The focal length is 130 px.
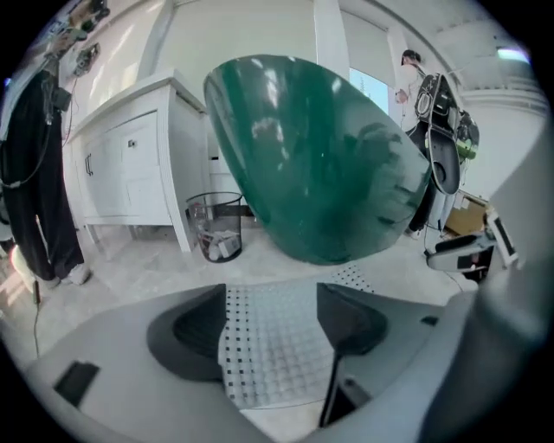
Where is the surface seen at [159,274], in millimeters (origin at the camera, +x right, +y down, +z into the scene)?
(-491, 228, 416)

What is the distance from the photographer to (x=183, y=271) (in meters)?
0.459

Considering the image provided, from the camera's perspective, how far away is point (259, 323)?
0.302m

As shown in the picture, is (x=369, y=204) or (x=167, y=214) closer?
(x=369, y=204)

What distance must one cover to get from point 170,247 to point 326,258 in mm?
772

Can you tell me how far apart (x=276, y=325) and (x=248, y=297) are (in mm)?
128

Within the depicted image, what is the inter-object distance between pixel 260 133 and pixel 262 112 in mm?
52

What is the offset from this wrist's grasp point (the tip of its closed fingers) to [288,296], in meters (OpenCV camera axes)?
(0.032, 0.194, 0.279)

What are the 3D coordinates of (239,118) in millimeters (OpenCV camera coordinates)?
(-95, -260, 276)

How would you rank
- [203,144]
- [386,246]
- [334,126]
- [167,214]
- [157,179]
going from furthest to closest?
[203,144] > [386,246] > [167,214] > [157,179] > [334,126]

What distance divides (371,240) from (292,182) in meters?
0.450

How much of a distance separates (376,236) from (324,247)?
10.55 inches

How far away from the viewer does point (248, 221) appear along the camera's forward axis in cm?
90.6

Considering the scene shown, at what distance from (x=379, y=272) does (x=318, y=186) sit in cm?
50.2

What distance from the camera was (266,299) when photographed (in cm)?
37.5

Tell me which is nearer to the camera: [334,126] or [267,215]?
[334,126]

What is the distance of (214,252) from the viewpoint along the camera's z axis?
0.513m

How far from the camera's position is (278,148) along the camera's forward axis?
0.294 metres

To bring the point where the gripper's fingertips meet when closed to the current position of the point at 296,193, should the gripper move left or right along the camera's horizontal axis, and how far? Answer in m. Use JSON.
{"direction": "right", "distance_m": 0.047}

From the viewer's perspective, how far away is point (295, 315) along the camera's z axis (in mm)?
327

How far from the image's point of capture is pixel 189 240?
570mm

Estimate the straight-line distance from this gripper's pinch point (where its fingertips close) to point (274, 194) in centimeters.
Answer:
29.5

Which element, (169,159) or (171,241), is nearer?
(169,159)

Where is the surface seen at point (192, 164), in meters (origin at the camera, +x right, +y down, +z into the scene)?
(-0.457, -0.306, 0.609)

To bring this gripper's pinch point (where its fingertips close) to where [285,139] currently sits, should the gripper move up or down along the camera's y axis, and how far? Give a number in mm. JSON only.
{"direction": "up", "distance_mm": 244}

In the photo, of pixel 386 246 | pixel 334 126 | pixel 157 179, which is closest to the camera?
pixel 334 126

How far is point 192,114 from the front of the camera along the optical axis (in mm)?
505
